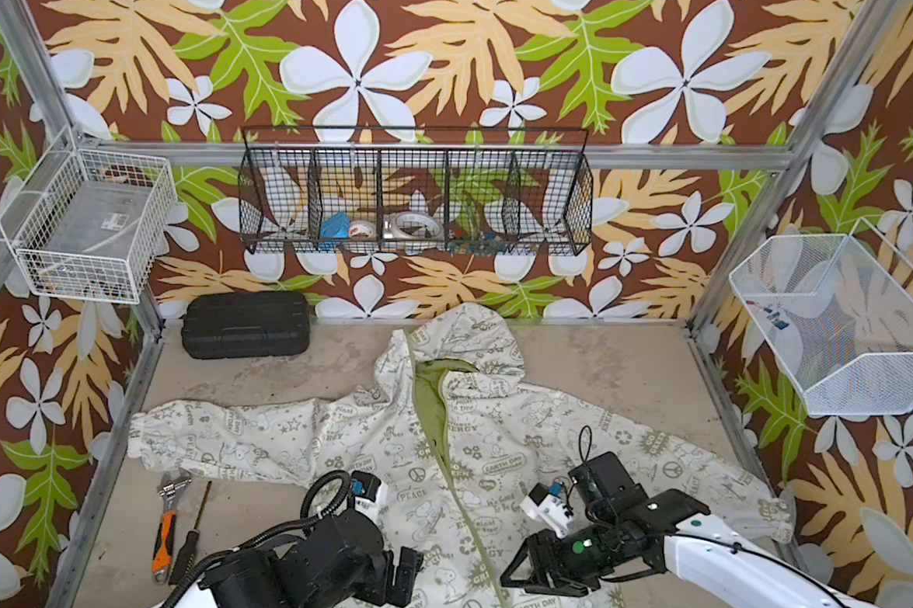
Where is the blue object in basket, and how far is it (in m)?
(339, 226), 0.944 m
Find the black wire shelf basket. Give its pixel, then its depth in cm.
(333, 189), 97.7 cm
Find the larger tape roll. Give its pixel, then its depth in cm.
(428, 226), 99.5 cm
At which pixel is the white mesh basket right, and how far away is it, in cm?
(858, 330), 83.0 cm
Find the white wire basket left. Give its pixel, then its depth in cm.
(95, 226), 87.3 cm
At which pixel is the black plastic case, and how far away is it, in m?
(215, 324), 1.161 m
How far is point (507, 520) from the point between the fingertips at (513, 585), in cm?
15.0
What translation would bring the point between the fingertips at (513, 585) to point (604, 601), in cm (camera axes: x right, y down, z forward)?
14.7, 4.5, 5.6
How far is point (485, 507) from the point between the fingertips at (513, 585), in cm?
17.5
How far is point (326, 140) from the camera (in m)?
0.946
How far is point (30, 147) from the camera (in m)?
0.856
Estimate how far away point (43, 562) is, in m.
0.894
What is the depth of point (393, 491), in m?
0.973
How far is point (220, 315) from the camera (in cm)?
117.5
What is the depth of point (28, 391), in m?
0.854
